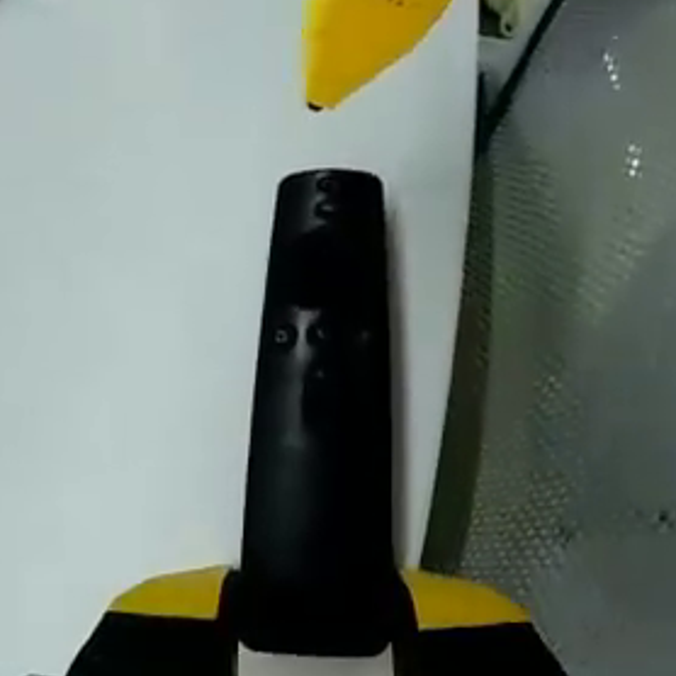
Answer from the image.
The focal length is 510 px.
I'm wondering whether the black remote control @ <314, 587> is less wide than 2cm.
no
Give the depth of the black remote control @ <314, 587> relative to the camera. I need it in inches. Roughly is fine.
4in
